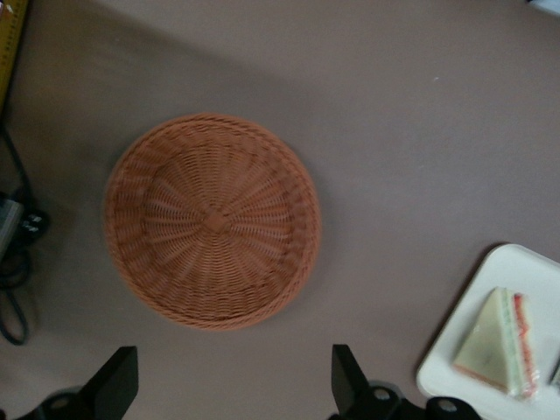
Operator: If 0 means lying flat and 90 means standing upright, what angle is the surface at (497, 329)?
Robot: about 15 deg
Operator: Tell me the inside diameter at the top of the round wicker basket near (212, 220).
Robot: about 27.4 cm
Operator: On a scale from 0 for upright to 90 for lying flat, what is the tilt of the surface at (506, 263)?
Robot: about 86 deg
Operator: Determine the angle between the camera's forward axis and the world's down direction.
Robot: about 9 deg
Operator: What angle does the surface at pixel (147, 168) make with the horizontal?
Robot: about 54 deg
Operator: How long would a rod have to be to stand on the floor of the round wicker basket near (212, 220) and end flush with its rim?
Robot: about 4.2 cm
